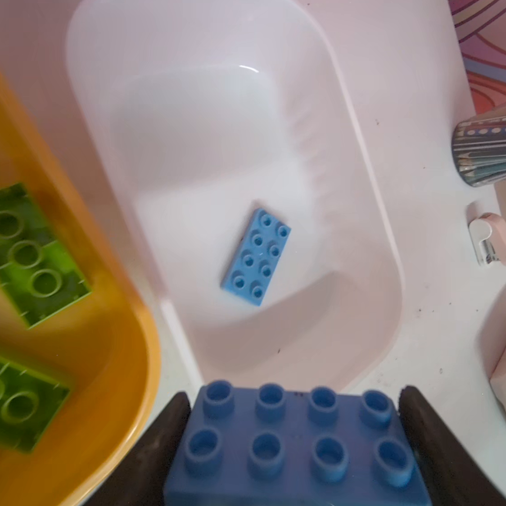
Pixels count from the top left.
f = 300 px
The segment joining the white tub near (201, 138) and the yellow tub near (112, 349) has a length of 144 millimetres.
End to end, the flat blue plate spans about 64 millimetres.
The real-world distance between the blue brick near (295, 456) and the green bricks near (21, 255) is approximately 166 millimetres.
